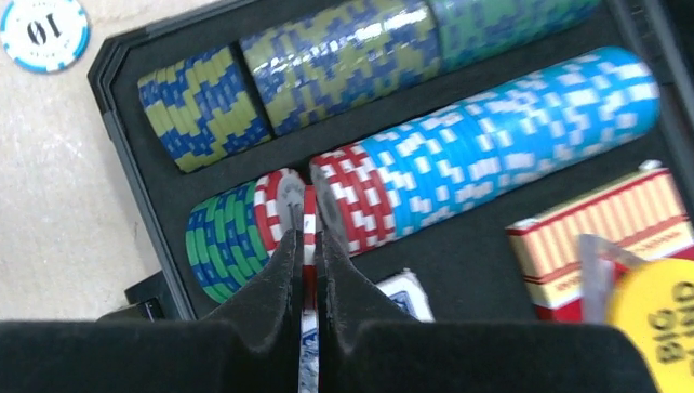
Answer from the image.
1. Find the depth of the surface at 608,5.
roughly 195 millimetres
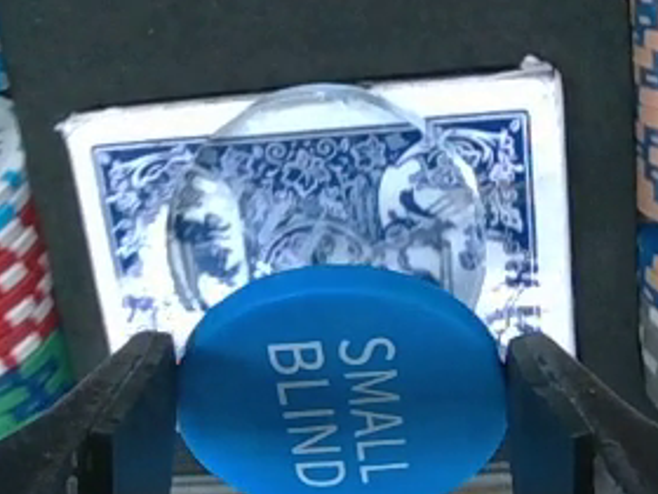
2. Find the depth of the surface at 485,43.
roughly 179 millimetres
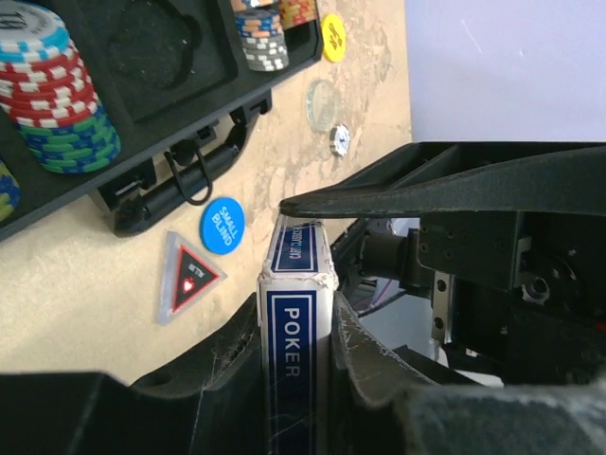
3. Find the depth of the surface at 490,81.
roughly 646 millimetres
